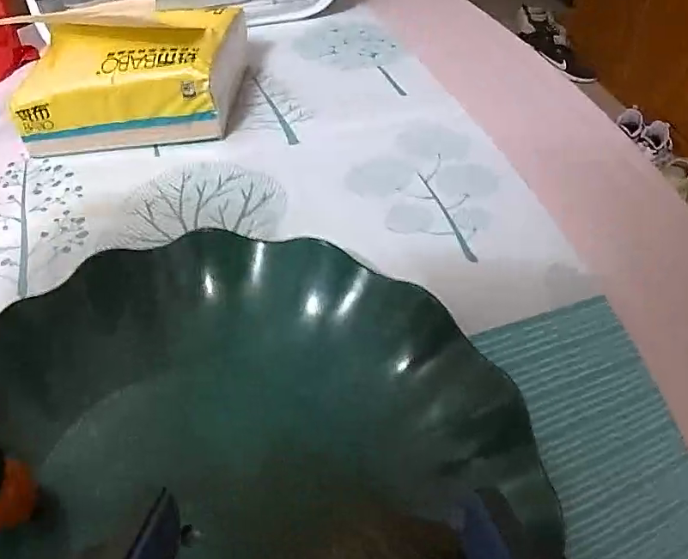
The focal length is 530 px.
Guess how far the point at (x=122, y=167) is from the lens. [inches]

11.0in

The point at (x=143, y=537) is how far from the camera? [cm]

8.6cm

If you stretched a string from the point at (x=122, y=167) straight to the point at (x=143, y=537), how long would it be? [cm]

24.2cm

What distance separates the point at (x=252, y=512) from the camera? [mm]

160mm

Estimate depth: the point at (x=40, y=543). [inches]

5.9in

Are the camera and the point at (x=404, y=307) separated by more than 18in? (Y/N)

N

